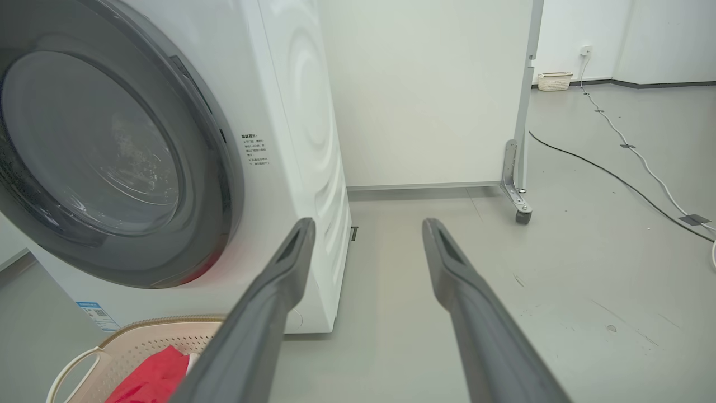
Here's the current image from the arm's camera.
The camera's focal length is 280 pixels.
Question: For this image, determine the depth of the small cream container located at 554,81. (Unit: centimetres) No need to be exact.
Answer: 247 cm or so.

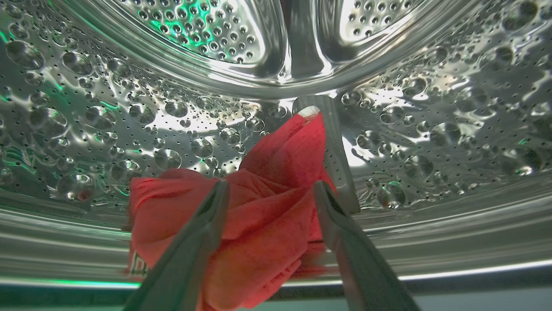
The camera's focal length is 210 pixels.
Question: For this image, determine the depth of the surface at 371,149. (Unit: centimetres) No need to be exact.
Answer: 27 cm or so.

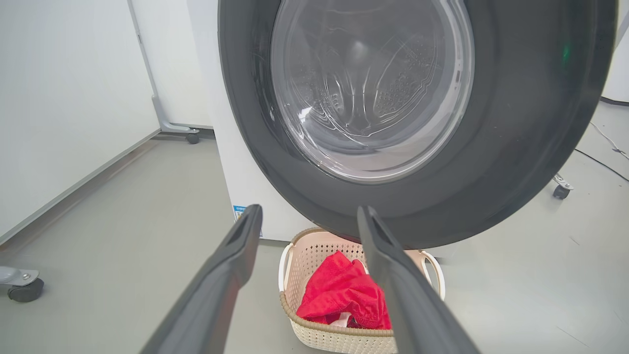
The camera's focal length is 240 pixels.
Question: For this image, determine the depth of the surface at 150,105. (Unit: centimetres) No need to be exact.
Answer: 107 cm or so.

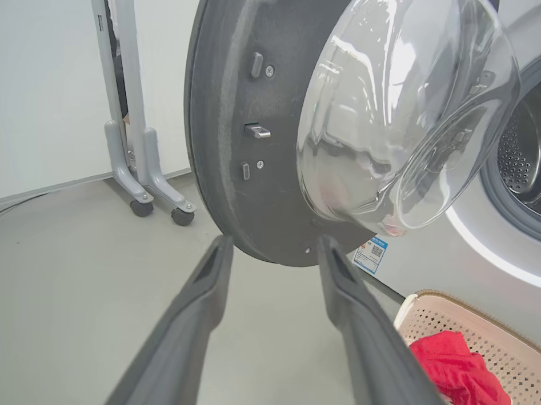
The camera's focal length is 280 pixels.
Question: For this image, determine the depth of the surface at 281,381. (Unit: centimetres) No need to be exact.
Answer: 47 cm or so.

